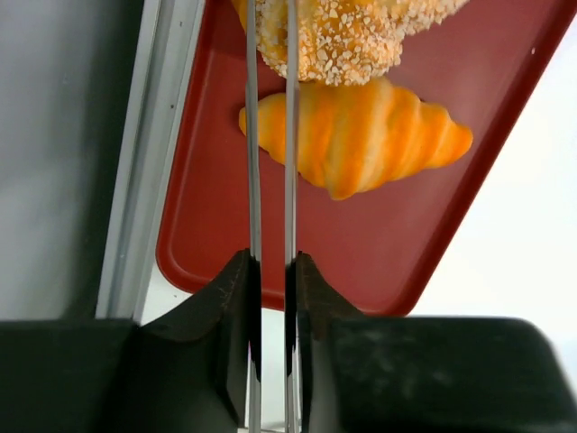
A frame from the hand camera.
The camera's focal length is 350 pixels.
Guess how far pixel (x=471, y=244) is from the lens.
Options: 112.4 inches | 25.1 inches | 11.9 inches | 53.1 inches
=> 11.9 inches
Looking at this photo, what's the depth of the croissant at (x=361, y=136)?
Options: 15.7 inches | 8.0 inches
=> 8.0 inches
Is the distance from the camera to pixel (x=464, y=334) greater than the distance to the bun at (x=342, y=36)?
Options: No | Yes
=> No
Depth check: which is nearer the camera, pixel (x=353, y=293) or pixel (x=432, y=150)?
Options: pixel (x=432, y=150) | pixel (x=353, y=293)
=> pixel (x=432, y=150)
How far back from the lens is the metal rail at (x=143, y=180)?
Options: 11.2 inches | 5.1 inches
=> 11.2 inches
